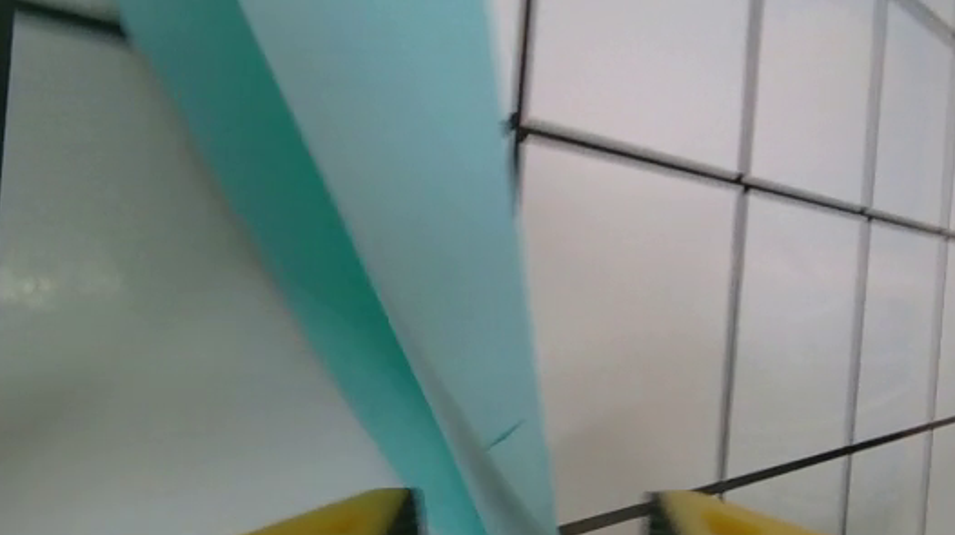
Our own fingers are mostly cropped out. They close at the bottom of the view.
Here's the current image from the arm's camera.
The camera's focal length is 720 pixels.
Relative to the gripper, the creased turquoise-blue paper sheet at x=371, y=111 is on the left.
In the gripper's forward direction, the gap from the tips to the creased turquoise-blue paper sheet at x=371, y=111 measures 7.0 cm.
